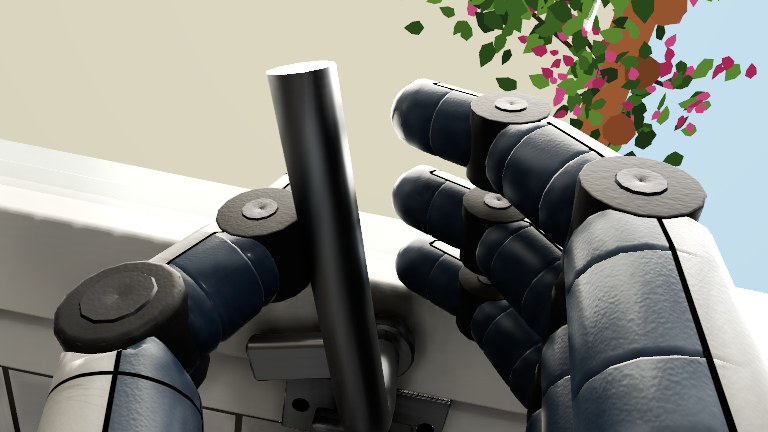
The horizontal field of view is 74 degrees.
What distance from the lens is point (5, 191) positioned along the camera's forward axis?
0.178m

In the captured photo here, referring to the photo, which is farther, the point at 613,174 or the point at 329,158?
the point at 329,158

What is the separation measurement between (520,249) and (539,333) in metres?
0.017

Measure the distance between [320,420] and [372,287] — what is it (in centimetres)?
5.1

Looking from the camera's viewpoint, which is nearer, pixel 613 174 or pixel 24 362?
pixel 613 174

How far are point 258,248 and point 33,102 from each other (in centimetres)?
155.1

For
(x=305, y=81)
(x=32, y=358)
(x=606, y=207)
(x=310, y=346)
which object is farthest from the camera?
(x=32, y=358)

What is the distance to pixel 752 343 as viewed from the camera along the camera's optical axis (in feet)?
0.173

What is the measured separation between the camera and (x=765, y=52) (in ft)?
5.217

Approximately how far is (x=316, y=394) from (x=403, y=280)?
83 mm

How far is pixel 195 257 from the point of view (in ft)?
0.326

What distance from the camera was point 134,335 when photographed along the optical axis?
8.4 cm

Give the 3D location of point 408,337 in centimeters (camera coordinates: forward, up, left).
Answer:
(16.9, -4.0, -0.8)

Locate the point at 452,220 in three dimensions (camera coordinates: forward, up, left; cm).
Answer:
(11.8, -0.1, -1.6)

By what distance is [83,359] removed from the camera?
79mm

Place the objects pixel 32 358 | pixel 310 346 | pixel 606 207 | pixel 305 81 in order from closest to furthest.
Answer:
pixel 606 207, pixel 305 81, pixel 310 346, pixel 32 358

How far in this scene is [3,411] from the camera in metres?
0.224

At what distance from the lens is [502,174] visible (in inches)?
3.78

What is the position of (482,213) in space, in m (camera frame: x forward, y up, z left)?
(0.112, 0.001, -0.022)

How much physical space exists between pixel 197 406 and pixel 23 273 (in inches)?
5.44

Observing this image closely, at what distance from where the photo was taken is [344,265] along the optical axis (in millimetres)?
112

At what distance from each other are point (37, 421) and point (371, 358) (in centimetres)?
18.8

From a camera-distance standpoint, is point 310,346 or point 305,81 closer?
point 305,81
